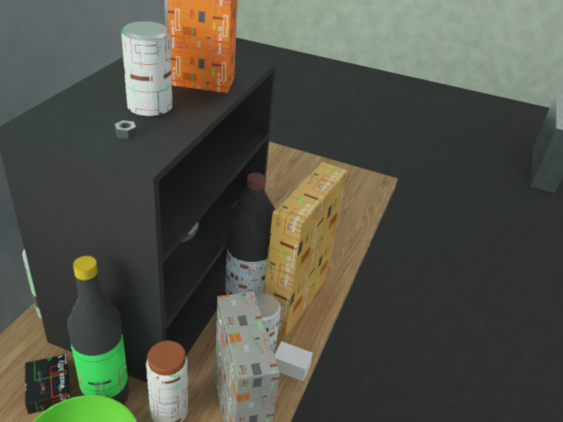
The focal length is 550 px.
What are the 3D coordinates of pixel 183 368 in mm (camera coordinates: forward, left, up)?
(823, 148, -239)

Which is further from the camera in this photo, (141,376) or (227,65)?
(141,376)

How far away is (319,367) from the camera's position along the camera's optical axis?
5.834ft

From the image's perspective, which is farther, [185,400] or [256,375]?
[185,400]

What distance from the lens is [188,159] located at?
0.99 metres

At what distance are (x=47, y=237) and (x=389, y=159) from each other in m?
2.28

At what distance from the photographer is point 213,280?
3.764ft

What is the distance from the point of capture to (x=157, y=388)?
0.82 metres

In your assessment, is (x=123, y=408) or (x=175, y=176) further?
(x=175, y=176)

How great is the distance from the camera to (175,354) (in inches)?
32.32

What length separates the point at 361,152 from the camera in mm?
2919

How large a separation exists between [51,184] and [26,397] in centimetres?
37.0

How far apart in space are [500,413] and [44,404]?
1381mm

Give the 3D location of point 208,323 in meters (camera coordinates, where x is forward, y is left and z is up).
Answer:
(1.068, 0.142, -0.221)

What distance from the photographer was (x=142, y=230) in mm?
738

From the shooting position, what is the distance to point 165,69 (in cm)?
77.2

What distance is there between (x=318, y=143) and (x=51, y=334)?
215.2 cm
